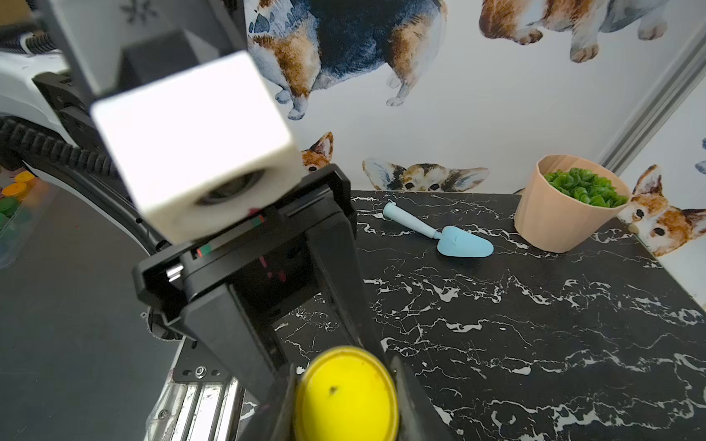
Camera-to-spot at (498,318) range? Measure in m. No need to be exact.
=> 0.42 m
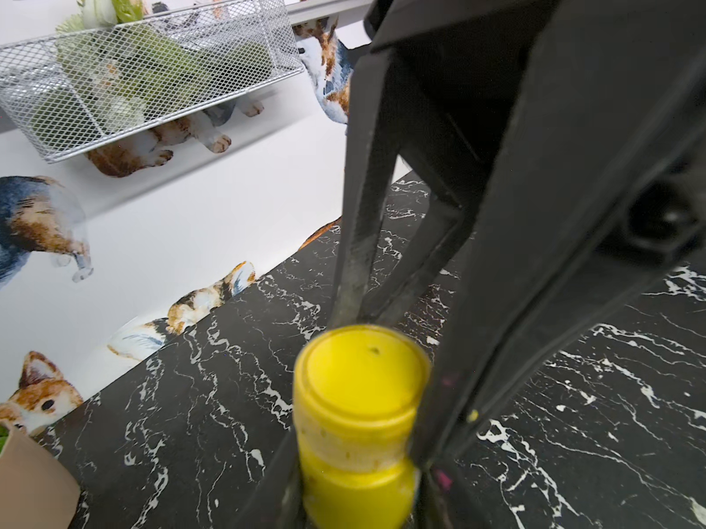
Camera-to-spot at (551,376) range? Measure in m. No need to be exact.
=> 0.33 m
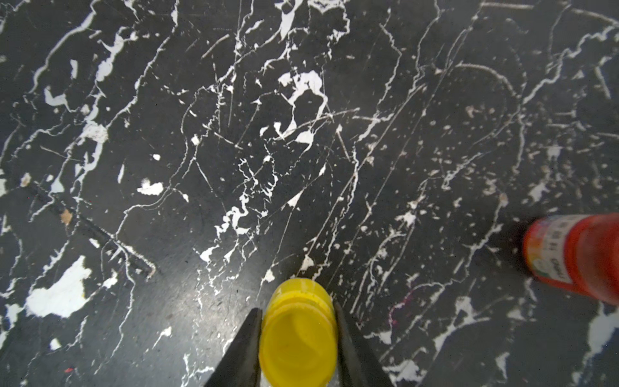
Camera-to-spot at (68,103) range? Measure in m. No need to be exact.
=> 0.13 m
